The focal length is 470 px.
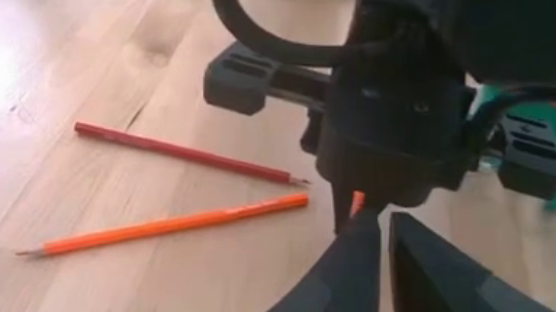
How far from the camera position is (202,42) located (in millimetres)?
453

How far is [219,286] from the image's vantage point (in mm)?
276

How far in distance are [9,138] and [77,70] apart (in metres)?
0.09

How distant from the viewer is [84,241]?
29.2 cm

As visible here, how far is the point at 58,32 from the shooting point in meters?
0.45

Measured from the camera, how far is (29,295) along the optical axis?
0.27 metres

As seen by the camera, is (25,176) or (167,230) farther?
(25,176)

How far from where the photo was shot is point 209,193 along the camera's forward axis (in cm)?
32.6

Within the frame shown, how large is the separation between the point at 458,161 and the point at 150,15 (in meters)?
0.39

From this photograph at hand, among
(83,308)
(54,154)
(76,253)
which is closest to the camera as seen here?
(83,308)

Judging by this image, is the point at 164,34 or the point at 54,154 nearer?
the point at 54,154

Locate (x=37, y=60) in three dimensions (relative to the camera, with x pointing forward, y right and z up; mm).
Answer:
(421, -200, 80)

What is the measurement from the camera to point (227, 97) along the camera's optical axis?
234 millimetres

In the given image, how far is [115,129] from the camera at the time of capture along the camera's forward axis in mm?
366

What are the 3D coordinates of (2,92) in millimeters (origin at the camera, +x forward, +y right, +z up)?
(390, -211, 49)

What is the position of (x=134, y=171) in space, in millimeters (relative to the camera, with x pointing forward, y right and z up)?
(336, -97, -11)

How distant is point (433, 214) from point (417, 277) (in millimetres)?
256

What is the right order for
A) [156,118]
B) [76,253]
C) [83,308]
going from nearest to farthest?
[83,308] < [76,253] < [156,118]

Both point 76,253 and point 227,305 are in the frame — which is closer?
point 227,305

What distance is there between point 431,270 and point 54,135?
0.34 metres

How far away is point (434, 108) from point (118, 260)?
0.678 ft

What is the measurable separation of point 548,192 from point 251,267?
169 mm

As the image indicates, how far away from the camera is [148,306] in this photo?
0.876 ft
